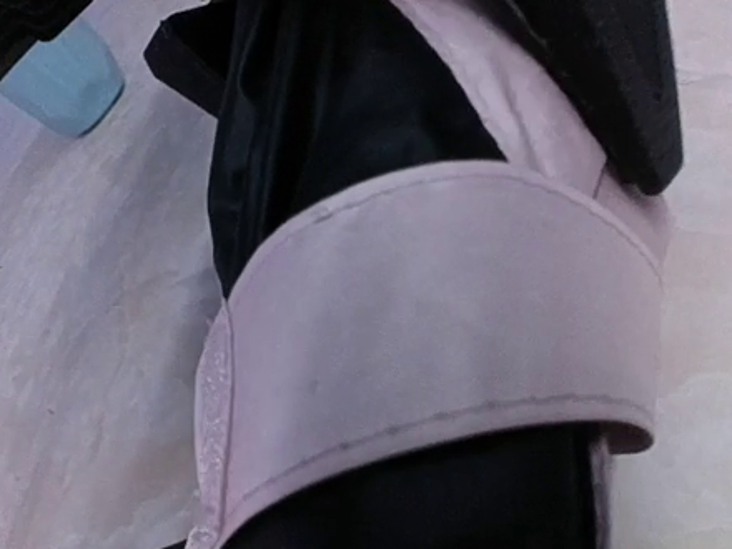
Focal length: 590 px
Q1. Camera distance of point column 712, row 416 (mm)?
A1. 99mm

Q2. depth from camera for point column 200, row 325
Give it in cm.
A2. 19.8cm

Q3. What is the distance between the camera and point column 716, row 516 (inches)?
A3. 3.5in

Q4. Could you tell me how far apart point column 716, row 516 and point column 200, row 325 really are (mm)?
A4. 166mm

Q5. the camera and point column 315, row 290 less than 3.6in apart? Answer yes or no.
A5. yes

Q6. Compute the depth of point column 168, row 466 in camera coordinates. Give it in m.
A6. 0.172m

